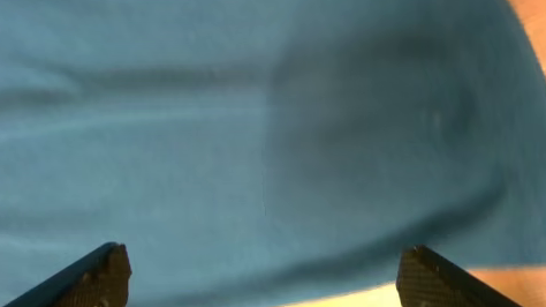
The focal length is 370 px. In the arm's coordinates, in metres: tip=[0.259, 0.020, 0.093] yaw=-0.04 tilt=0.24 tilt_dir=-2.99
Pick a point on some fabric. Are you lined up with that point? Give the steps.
Fabric: at (241, 95)
Spot straight below the gripper: (313, 105)
Offset right in the image ≈ -0.037 m
Offset up in the image ≈ 0.002 m
Image right, in the arm's axes = (cos(yaw), sin(yaw)) = (cos(-0.04), sin(-0.04)) = (0.999, -0.040)
Image up, in the arm's axes = (-sin(yaw), cos(yaw)) = (0.040, 0.999)
Move = offset right · image right + offset up · image up = -0.037 · (0.999, -0.040) + 0.002 · (0.040, 0.999) = (-0.037, 0.003) m
Target = tip + move = (0.259, 0.020) + (-0.037, 0.003) = (0.222, 0.023) m
Distance to move = √((-0.037)² + 0.003²) = 0.037 m
Lined up (within 0.02 m)? 0.037 ≥ 0.02, so no
